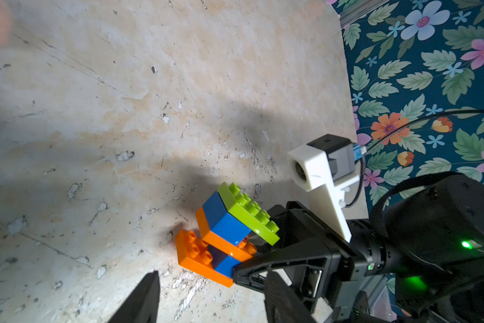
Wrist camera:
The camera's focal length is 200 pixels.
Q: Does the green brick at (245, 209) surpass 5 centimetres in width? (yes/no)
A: No
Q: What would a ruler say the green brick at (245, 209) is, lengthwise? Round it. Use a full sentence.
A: Physically, the green brick at (245, 209) is about 7 centimetres in length.
